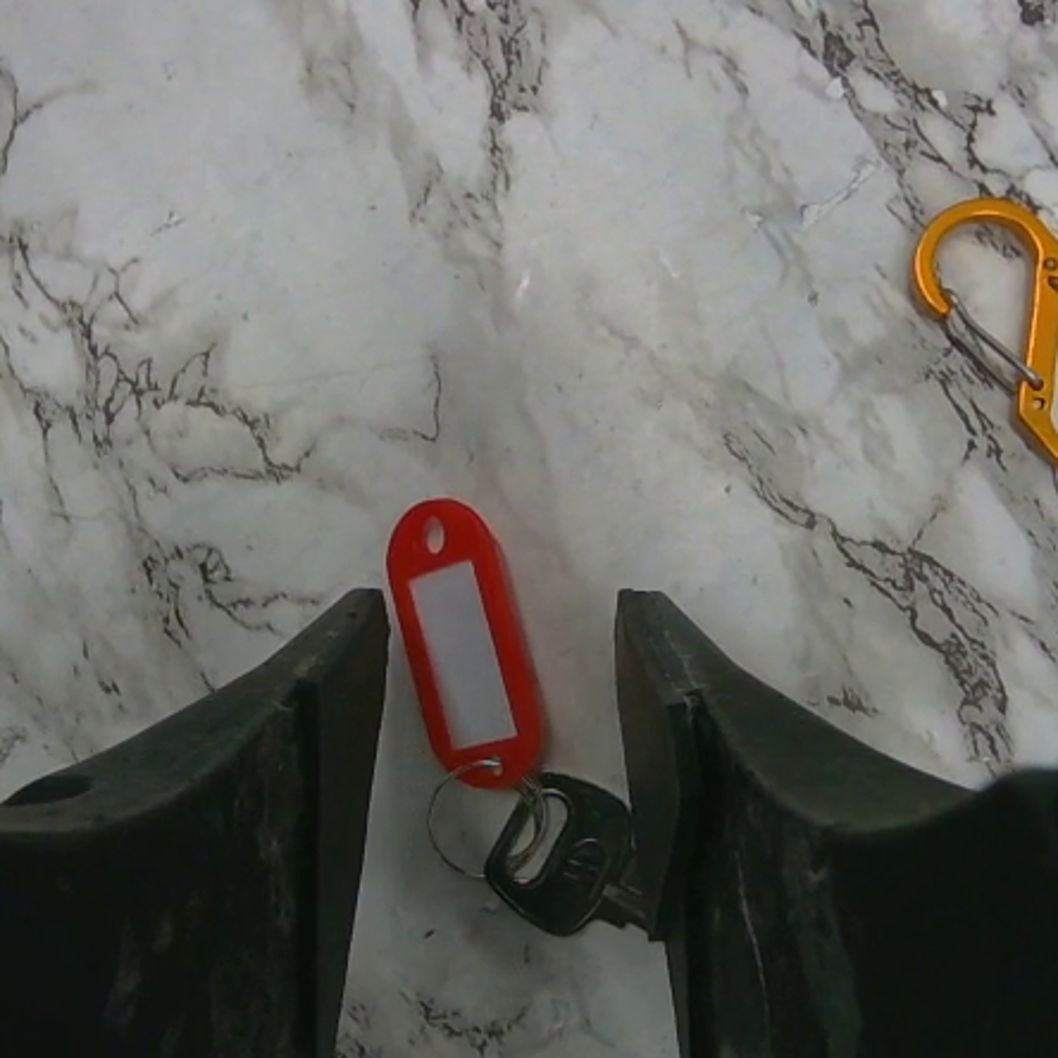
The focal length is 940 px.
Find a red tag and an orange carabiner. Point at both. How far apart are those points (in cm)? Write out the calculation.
Red tag: pixel (456, 611), depth ≈ 15.7 cm
Orange carabiner: pixel (1032, 384), depth ≈ 14.8 cm
Offset across the image ≈ 10.0 cm
Depth offset = 15.7 − 14.8 = 0.9 cm
Total distance = √(offset across the image² + depth offset²) = √(10.0² + 0.9²) = 10.0 cm
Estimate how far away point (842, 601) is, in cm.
15.4
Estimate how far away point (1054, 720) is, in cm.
14.7
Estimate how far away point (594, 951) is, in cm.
15.3
